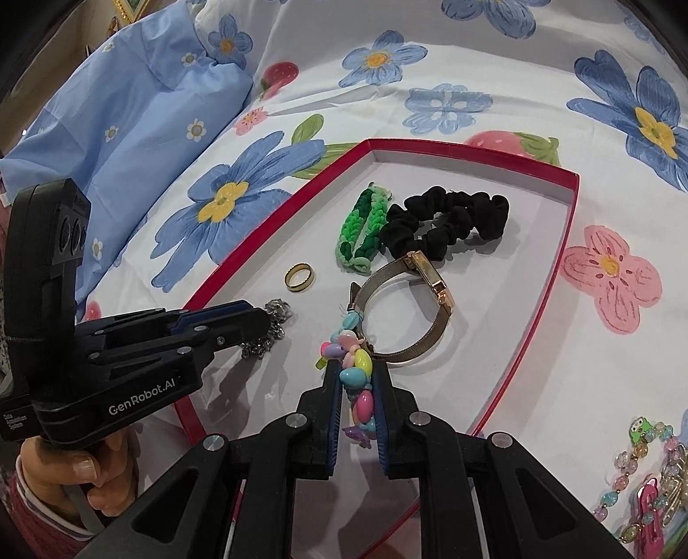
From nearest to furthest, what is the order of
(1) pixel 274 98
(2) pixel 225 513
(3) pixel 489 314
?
1. (2) pixel 225 513
2. (3) pixel 489 314
3. (1) pixel 274 98

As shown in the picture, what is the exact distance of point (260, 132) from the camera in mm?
402

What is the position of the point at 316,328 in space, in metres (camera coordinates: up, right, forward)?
(-0.031, -0.017, 0.168)

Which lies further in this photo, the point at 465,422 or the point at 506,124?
the point at 506,124

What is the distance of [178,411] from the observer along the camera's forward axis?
0.433 feet

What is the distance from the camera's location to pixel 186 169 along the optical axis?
1.480 feet

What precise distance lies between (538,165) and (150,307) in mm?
394

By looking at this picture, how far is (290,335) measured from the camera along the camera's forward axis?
0.172 meters

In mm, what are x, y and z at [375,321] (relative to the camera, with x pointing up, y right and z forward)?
(-24, 18, 155)

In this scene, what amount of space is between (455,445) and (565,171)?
0.193m

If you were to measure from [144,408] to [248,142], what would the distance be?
439 millimetres

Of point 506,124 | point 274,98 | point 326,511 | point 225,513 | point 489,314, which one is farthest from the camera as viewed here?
point 274,98

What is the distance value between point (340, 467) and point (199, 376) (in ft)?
0.262

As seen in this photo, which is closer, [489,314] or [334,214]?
[489,314]

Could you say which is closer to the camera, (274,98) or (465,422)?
(465,422)

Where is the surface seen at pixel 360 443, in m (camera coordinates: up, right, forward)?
(-0.079, 0.008, 0.113)

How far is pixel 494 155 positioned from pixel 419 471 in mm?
217

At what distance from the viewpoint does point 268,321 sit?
0.162 metres

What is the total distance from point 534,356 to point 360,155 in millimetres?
243

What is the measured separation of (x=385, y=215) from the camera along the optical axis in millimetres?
198

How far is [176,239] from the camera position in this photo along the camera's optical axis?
324 millimetres

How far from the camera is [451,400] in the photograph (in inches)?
4.36

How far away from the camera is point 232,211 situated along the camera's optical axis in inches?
11.75
